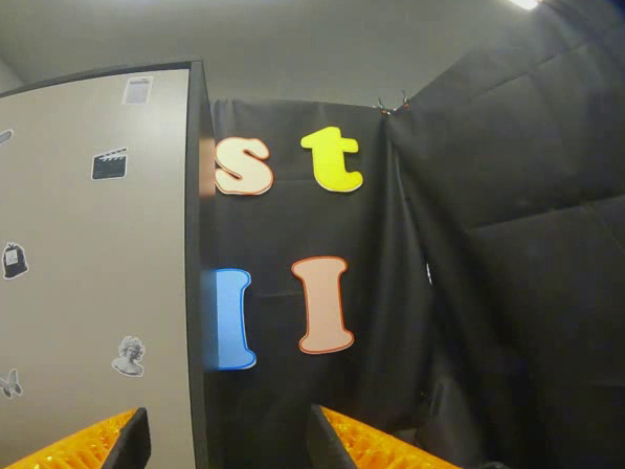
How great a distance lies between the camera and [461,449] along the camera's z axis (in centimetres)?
58.1

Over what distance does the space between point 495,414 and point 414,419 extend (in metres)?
0.267

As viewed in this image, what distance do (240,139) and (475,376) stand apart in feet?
3.011

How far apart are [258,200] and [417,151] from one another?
1.580 ft

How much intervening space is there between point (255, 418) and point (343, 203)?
675 mm

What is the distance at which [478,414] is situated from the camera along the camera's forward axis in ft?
1.936

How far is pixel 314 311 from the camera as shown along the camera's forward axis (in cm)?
81.3

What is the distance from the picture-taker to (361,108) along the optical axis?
1074mm

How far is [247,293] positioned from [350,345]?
0.302 m

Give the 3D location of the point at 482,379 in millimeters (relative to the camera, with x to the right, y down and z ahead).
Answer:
(397, 334, 614)

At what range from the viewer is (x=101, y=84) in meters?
0.359

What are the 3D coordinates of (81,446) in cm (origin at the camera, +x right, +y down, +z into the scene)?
(-7.8, 8.7, 7.6)

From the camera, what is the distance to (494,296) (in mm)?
624

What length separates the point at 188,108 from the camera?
1.207 ft

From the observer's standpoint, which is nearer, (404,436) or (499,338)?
(499,338)

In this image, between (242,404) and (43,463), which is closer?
(43,463)

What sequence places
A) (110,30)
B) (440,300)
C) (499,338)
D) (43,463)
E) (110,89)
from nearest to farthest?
(43,463) → (110,89) → (499,338) → (440,300) → (110,30)

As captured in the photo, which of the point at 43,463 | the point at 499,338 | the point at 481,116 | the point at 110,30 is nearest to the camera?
the point at 43,463

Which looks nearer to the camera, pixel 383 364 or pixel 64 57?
pixel 383 364

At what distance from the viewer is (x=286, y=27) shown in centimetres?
156.3

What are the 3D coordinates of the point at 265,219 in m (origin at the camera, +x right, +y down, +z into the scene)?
(-0.120, -0.045, 0.860)

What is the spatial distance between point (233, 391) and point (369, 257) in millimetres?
519

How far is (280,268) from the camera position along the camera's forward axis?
82.7cm
